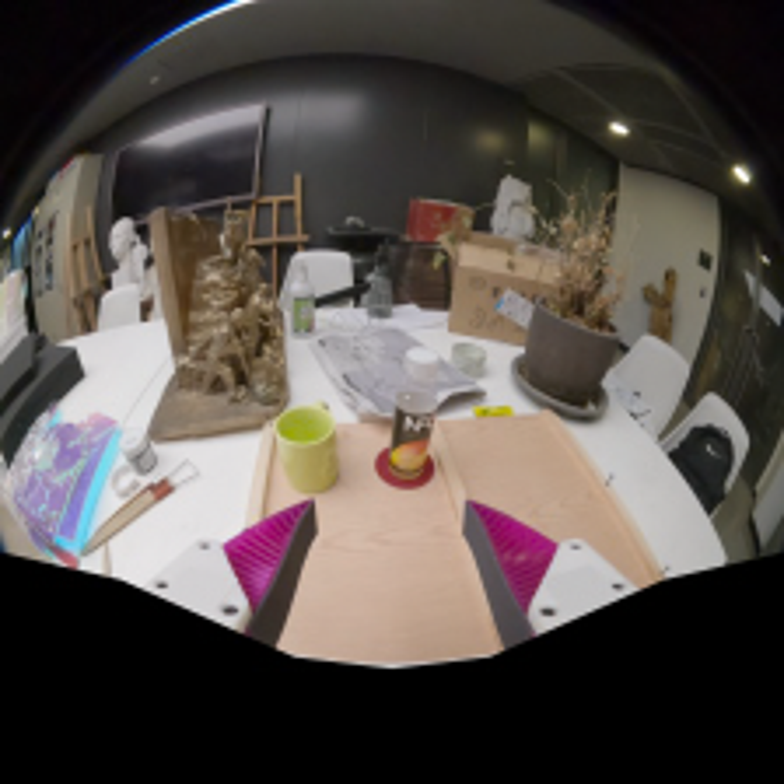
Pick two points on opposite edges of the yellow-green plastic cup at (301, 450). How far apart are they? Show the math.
Real size: about 6.5 cm
Edges: (282, 452), (335, 447)
Size in pixels = sqrt((335 - 282)^2 + (452 - 447)^2) = 53 px
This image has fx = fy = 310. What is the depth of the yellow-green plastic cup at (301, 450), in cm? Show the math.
Depth = focal length * real size / size in pixels = 310 * 6.5 / 53 = 38.0 cm
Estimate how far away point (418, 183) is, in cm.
203.3
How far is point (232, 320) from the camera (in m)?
0.46
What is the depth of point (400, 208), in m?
2.12
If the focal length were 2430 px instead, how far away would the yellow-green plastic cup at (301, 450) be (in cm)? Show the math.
Depth = focal length * real size / size in pixels = 2430 * 6.5 / 53 = 298.0 cm
